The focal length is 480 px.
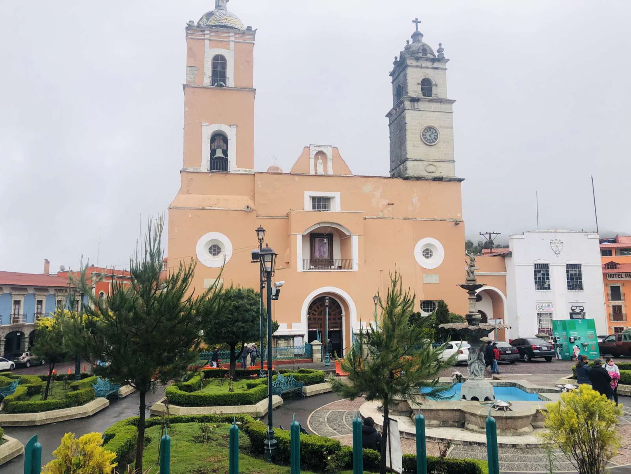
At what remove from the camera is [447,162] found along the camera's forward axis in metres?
30.0

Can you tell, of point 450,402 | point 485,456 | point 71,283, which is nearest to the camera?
point 485,456

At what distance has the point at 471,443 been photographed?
27.5ft

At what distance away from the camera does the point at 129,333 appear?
20.9 feet

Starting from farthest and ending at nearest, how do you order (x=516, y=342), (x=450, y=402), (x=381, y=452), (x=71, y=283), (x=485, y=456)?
1. (x=516, y=342)
2. (x=71, y=283)
3. (x=450, y=402)
4. (x=485, y=456)
5. (x=381, y=452)

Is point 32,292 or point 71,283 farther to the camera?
point 32,292

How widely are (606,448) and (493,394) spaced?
6.75 metres

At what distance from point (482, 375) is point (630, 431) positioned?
3.10m

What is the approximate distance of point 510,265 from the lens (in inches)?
1188

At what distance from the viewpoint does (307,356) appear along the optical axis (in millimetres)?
23453

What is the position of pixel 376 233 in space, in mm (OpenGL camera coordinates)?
(3453, 191, -27391)

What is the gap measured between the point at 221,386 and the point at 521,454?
9.09m

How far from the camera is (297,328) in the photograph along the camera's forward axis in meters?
24.7

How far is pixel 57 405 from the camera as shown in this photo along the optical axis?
11805 millimetres

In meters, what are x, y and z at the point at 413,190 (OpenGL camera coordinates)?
(5.86, 2.81, -28.83)

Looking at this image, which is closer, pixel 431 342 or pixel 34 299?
pixel 431 342

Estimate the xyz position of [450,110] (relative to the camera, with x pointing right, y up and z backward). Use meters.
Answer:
(8.64, 8.08, -30.61)

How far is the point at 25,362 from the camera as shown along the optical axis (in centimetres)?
2780

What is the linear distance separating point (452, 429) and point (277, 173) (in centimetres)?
1977

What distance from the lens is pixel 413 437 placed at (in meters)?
9.02

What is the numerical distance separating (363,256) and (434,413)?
16354 mm

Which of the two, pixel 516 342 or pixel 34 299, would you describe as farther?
pixel 34 299

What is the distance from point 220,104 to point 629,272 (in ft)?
94.2
